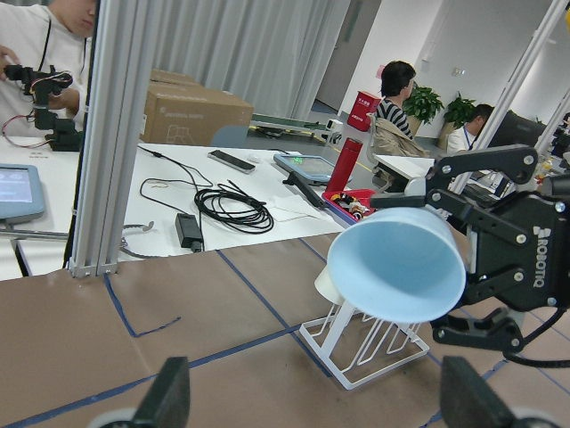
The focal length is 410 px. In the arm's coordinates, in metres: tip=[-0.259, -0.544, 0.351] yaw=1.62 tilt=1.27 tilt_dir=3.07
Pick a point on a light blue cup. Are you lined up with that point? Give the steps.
Light blue cup: pixel (396, 267)
Spot straight below the gripper: below the image
Error right in the image ≈ 0.090 m
Error up in the image ≈ 0.160 m
Image right, in the arm's axes = (cos(yaw), sin(yaw)) = (cos(1.62), sin(1.62)) = (-0.049, 0.999)
Image up, in the arm's axes = (-sin(yaw), cos(yaw)) = (-0.999, -0.049)
Move = error right * image right + error up * image up = 0.090 * (-0.049, 0.999) + 0.160 * (-0.999, -0.049) = (-0.164, 0.082) m
Target = tip + move = (-0.259, -0.544) + (-0.164, 0.082) = (-0.423, -0.462) m
Length of the move = sqrt((-0.164)^2 + 0.082^2) = 0.183 m
Lined up (within 0.02 m)? 0.183 >= 0.02, so no
